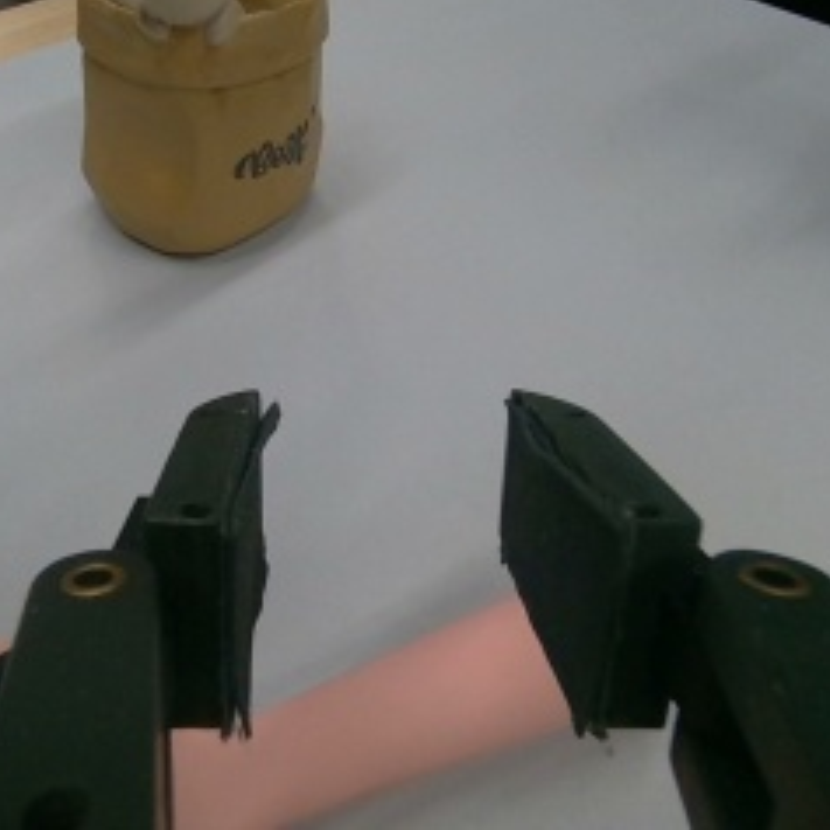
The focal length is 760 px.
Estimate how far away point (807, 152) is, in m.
0.337
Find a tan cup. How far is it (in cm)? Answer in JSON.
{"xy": [204, 131], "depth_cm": 23.0}
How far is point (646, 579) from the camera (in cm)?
7.2
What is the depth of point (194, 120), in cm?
22.8
